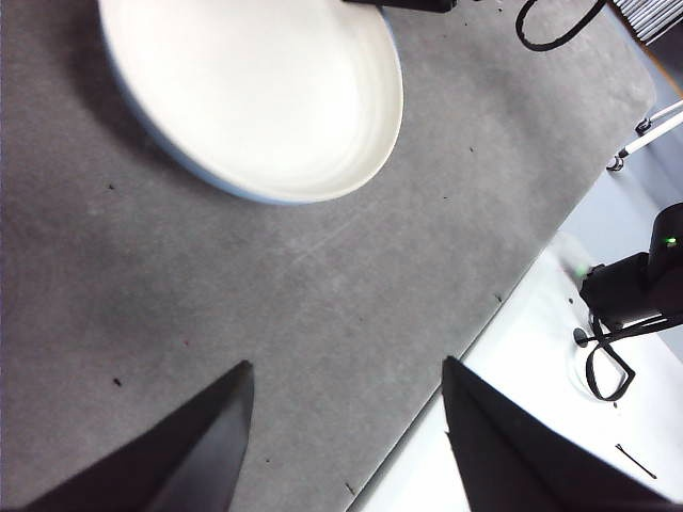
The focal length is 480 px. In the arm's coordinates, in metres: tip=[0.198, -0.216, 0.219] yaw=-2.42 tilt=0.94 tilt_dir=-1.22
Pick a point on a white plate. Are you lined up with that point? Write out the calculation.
White plate: pixel (273, 96)
Where the gripper would land if lowered straight down: (203, 455)
Gap right in the picture: about 0.014 m
Gap up in the picture: about 0.262 m
Picture right, in the arm's axes = (cos(yaw), sin(yaw)) = (cos(-2.42), sin(-2.42)) = (-0.751, -0.661)
Picture up, in the arm's axes = (-sin(yaw), cos(yaw)) = (0.661, -0.751)
Move = gap right * picture right + gap up * picture up = 0.014 * (-0.751, -0.661) + 0.262 * (0.661, -0.751) = (0.163, -0.206) m
Goal = tip + move = (0.198, -0.216) + (0.163, -0.206) = (0.361, -0.422) m
Length of the move = sqrt(0.163^2 + (-0.206)^2) = 0.263 m
Lined up (within 0.02 m)? 0.263 >= 0.02, so no
